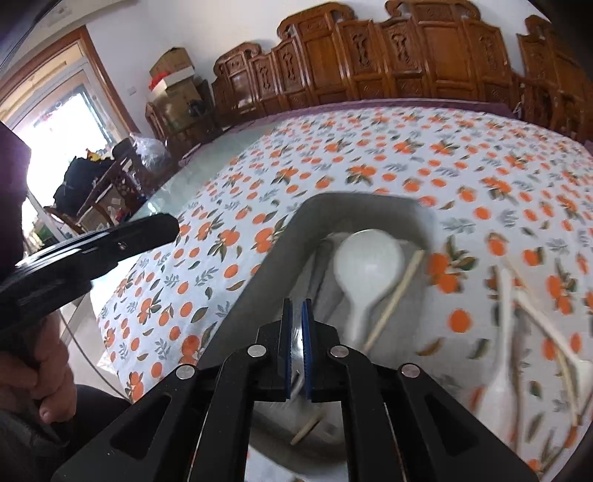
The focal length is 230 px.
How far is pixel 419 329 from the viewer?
0.15m

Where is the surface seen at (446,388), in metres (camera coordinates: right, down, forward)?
(0.107, 0.098, 0.113)

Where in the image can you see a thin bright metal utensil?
[296,341]

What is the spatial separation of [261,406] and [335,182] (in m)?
0.30

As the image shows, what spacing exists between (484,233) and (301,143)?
0.42 metres

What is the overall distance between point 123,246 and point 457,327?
23.4cm

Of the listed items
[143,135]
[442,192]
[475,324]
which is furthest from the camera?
[143,135]

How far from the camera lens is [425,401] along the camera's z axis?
0.05m

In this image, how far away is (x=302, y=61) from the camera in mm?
1055

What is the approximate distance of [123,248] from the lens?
101 millimetres

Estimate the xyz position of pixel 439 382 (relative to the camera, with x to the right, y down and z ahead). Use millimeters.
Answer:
(103, 94, 118)

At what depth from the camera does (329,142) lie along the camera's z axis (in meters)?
0.44

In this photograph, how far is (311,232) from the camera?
0.766 ft

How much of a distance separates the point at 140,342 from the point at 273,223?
25.5cm

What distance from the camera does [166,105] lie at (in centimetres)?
141.4

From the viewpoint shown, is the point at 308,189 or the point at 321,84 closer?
the point at 308,189

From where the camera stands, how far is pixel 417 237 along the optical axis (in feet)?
0.62

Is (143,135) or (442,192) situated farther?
(143,135)
